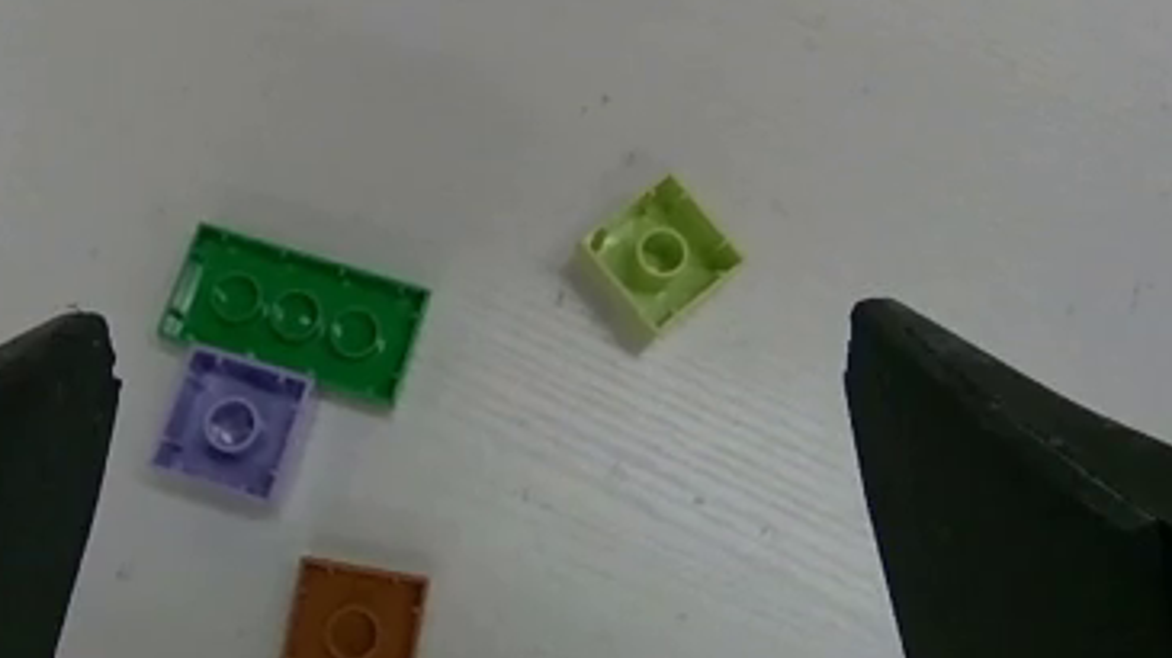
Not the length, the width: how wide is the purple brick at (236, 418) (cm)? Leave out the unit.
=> 3.1
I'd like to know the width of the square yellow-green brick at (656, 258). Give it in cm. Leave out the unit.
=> 3.4
